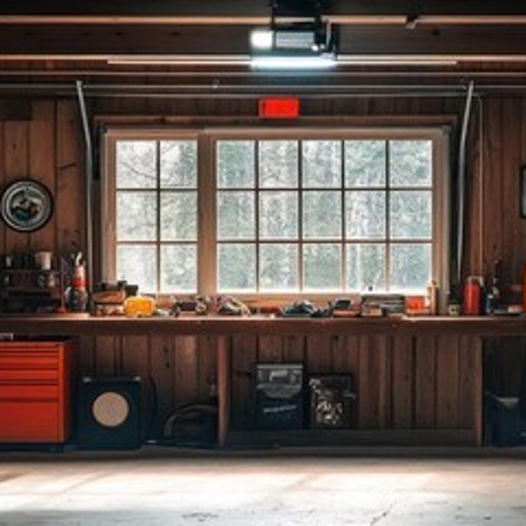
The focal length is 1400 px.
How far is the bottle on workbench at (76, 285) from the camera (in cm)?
877.3
